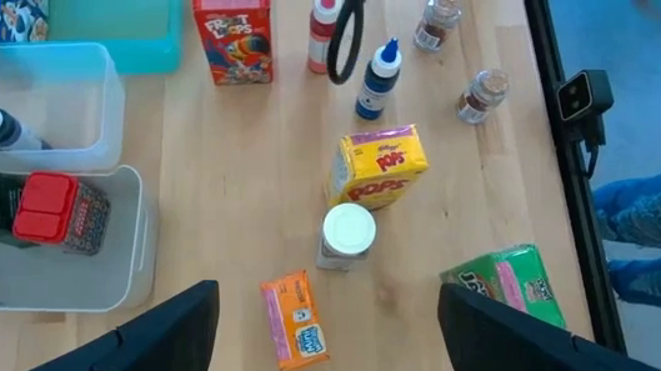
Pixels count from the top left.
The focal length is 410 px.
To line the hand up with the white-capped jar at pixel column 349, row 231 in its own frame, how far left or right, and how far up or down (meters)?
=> 0.039 meters to the right, then 0.064 meters down.
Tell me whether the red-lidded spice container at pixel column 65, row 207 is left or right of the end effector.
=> Left.
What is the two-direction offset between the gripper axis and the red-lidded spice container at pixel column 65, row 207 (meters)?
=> 0.218 meters to the left, then 0.053 meters down.
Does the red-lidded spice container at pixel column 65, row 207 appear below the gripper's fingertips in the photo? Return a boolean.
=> False.
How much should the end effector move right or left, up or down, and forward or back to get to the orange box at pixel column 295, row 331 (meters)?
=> 0.006 meters to the left, then 0.122 meters down, then 0.164 meters forward.
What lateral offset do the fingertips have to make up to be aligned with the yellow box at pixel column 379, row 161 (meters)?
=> 0.064 meters to the right.
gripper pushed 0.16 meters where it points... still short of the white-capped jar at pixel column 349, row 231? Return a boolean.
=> True
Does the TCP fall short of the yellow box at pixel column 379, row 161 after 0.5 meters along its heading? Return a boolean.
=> False
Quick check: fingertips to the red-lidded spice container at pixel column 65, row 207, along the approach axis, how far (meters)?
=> 0.257 meters.
